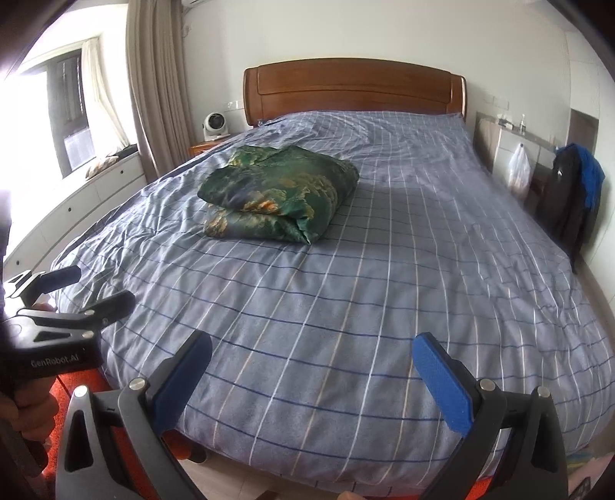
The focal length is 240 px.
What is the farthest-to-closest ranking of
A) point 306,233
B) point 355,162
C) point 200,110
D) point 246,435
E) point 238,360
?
point 200,110 > point 355,162 > point 306,233 > point 238,360 > point 246,435

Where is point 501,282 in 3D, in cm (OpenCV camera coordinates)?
(37.4, 3.9, 34.9)

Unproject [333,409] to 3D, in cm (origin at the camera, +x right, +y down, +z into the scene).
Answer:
(2.7, 16.5, 22.9)

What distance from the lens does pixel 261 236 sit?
47.7cm

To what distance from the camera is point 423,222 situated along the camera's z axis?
52.0 centimetres

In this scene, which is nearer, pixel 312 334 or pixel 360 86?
pixel 312 334

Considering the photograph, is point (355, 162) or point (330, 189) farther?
point (355, 162)

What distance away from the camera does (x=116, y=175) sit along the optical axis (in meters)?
1.422

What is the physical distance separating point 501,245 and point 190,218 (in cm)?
79.1

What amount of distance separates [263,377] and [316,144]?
115.5 cm

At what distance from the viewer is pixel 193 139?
2.055 m

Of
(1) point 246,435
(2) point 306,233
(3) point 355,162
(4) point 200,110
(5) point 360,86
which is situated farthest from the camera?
(4) point 200,110

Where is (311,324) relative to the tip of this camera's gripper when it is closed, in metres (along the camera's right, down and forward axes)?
(0.002, 0.048, 0.189)

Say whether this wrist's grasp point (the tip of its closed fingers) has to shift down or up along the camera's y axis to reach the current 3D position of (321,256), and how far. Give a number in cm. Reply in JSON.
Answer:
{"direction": "up", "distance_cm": 4.9}

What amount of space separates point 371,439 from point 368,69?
6.665ft

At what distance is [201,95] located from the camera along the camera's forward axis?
1764 millimetres

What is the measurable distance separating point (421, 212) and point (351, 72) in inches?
60.82

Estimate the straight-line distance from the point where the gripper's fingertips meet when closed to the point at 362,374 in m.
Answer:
0.175

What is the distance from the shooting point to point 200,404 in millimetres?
229

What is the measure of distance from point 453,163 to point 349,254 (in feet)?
3.044

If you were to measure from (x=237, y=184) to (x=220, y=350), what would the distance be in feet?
1.015

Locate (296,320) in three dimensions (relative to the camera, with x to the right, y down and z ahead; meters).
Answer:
(-0.019, 0.080, 0.325)

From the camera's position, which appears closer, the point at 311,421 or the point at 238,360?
the point at 311,421

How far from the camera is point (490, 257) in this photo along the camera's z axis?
0.406 meters

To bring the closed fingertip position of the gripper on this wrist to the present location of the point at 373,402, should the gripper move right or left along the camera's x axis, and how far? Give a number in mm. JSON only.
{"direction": "right", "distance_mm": 73}

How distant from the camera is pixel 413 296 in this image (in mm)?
343

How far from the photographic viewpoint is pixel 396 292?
1.161ft
